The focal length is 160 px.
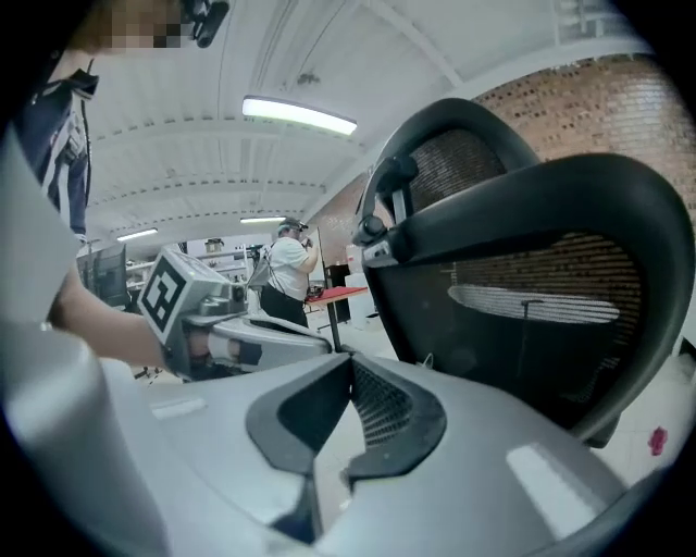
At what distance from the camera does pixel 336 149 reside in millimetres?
2037

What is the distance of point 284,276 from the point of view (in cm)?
117.0

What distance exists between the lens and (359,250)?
2.464 meters

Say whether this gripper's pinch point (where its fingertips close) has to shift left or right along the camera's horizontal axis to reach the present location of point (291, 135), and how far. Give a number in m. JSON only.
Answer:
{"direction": "left", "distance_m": 0.743}

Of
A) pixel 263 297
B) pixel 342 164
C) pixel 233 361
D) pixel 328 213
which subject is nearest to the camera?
pixel 233 361

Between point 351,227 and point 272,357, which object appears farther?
point 351,227

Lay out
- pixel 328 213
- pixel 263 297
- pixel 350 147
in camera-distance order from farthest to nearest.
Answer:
pixel 328 213, pixel 350 147, pixel 263 297

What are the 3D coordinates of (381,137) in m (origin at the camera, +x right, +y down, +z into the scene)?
(0.416, -1.962, 1.917)

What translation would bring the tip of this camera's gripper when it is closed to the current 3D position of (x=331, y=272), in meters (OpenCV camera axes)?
(-0.355, -0.110, 2.754)

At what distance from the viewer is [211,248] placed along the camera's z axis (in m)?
3.398

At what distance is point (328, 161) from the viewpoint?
2.600 meters

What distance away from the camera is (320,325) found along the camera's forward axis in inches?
111.62

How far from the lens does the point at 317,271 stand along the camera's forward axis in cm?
284.9

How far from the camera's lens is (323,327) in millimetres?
2631

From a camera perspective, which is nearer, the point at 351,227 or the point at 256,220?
the point at 351,227

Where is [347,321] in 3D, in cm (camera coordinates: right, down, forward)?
(-7.9, 83.0, 292.0)

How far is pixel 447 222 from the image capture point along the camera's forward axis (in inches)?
4.33

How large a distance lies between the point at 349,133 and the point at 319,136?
630 mm

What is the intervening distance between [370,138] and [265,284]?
2515 mm

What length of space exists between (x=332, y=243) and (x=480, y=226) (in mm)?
3475

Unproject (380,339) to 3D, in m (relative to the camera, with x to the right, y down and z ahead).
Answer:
(0.361, 0.822, 2.010)

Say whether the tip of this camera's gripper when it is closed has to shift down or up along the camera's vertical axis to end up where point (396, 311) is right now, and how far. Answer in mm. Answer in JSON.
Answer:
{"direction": "down", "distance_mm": 38}

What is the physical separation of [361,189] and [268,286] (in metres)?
2.100

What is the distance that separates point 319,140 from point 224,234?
4.019 metres

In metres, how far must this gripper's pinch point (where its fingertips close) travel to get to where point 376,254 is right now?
0.129

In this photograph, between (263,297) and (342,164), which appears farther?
(342,164)

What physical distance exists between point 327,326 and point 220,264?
3560 mm
